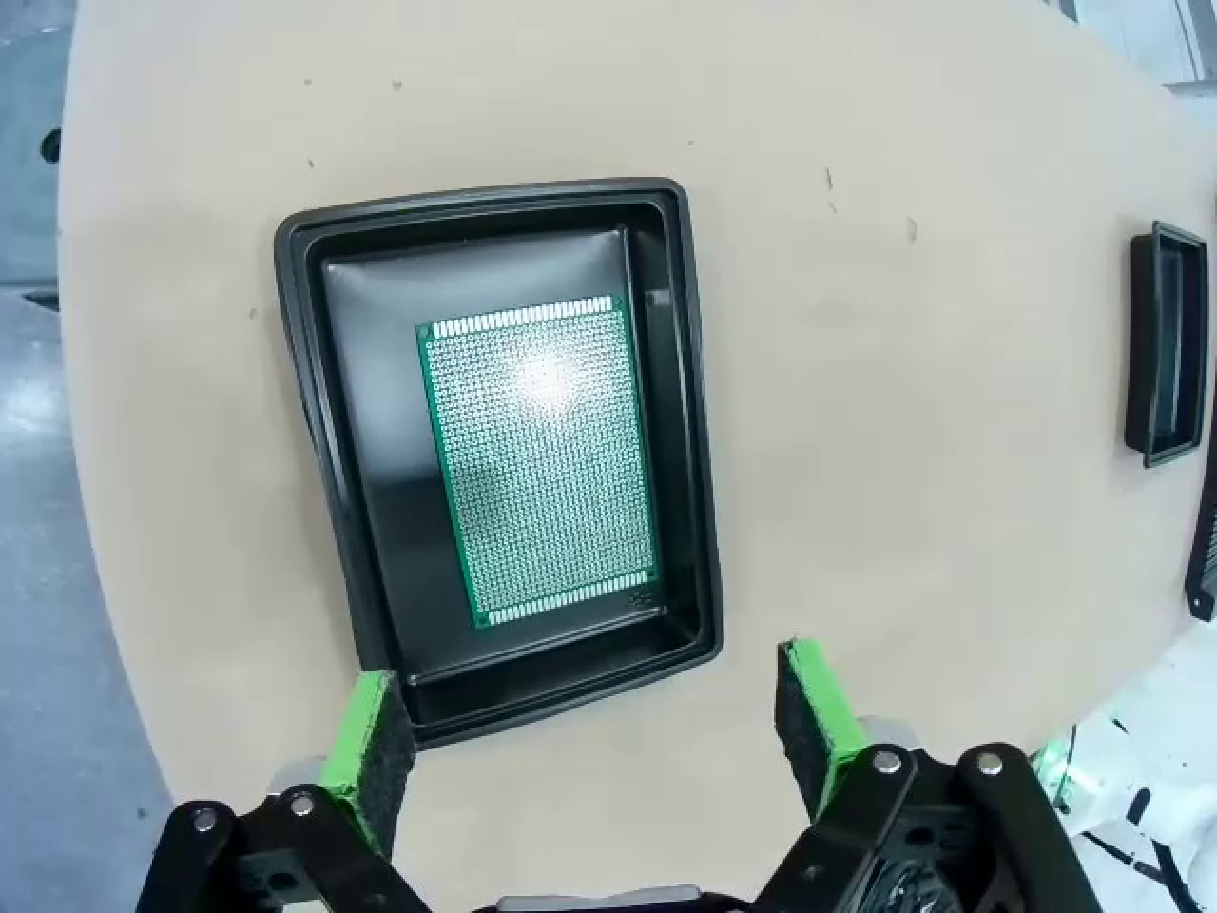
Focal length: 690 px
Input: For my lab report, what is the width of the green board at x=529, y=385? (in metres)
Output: 0.078
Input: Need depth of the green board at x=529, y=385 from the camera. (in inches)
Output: 9.8
